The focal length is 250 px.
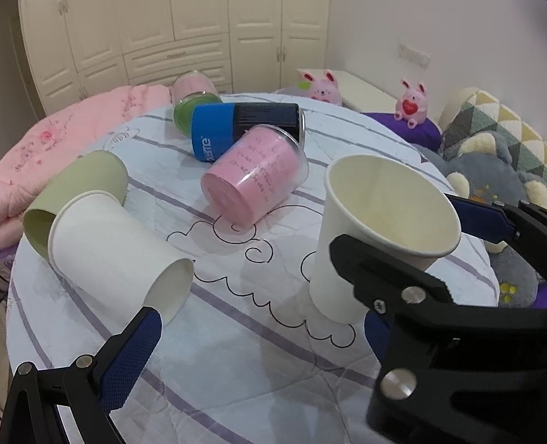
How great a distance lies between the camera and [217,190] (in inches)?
6.92

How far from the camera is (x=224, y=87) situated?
1.725 meters

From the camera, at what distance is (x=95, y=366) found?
5.5 cm

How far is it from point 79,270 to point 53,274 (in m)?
0.097

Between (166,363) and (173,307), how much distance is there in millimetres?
38

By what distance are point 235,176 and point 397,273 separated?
0.126 metres

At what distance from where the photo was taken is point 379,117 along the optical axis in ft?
2.262

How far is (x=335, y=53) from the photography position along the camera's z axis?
1564 mm

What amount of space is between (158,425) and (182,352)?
2.05 inches

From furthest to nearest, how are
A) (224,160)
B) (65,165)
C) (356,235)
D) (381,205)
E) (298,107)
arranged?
(65,165) → (298,107) → (224,160) → (381,205) → (356,235)

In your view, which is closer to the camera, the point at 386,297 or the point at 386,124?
the point at 386,297

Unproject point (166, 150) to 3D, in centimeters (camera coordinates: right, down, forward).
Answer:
(-13.0, -9.0, 27.6)

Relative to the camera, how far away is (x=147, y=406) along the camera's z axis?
0.101m

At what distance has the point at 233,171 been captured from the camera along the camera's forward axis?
168 mm

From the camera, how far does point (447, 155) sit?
2.161 ft

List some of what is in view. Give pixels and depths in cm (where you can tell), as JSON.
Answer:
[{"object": "green-lidded jar", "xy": [193, 102], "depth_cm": 25.1}, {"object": "blue-capped can", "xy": [245, 130]}, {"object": "pink cup", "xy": [257, 176], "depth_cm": 17.3}, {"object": "green cup", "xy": [79, 190]}]

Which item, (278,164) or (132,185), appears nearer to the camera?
(278,164)

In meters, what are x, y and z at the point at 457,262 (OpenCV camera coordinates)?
(0.168, 0.034, 0.177)
